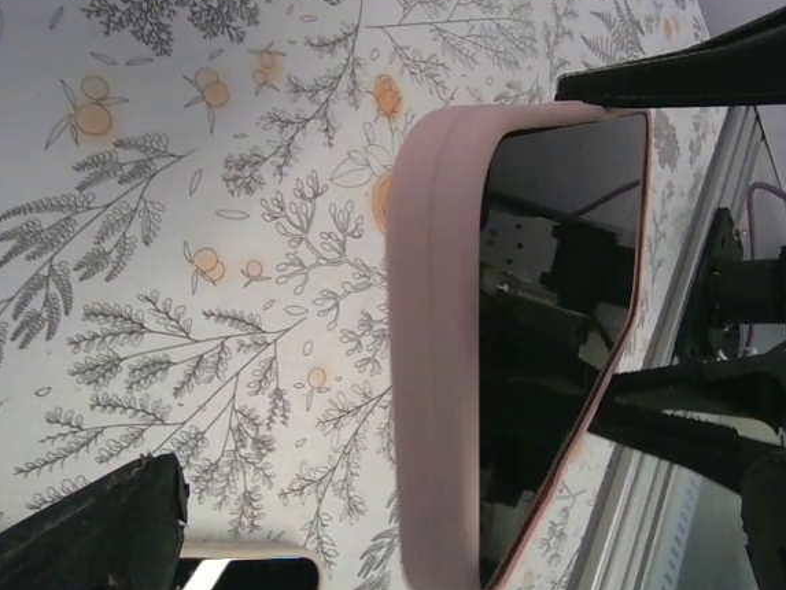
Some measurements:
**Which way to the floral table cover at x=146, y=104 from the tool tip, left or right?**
left

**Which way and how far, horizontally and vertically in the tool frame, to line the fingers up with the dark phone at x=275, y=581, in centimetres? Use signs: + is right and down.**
(-7.0, 13.1)

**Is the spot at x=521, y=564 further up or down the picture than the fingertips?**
down

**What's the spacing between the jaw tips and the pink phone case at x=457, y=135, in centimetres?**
5.5

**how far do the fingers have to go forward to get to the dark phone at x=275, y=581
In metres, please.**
0.083

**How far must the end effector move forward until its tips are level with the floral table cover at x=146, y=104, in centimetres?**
14.5

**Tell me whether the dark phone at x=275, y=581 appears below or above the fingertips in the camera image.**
below

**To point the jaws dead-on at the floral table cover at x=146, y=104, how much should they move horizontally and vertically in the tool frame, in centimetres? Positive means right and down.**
(-11.3, -3.7)

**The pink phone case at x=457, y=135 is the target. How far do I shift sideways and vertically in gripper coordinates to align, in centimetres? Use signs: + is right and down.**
(-0.1, -5.4)

